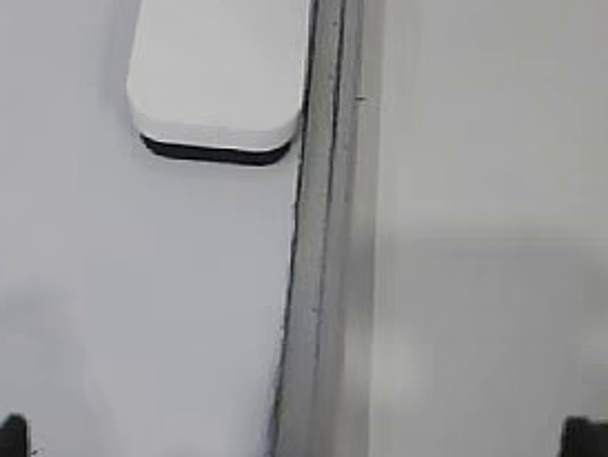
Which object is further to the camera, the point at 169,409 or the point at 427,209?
the point at 427,209

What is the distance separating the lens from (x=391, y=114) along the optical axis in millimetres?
413

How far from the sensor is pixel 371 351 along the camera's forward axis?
35.2 cm

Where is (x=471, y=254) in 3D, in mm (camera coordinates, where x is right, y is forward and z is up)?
(58, 379, -9)

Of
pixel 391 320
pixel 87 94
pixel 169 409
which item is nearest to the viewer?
pixel 169 409

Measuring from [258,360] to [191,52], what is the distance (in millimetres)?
112

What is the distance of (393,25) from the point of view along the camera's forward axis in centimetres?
44.2

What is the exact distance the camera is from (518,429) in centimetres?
34.0

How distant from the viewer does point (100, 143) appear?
387 mm

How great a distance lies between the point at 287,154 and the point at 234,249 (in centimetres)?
4.5

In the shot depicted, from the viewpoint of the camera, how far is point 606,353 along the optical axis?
35.9cm

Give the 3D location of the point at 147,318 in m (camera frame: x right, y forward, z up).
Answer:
(-0.050, 0.345, -0.029)

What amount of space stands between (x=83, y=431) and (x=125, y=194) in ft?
0.296

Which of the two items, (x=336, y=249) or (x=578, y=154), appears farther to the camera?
(x=578, y=154)

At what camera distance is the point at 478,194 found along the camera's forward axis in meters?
0.395

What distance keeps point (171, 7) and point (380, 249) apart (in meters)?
0.113

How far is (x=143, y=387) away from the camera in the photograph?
1.082 feet

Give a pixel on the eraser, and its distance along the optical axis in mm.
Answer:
(225,23), 386 mm
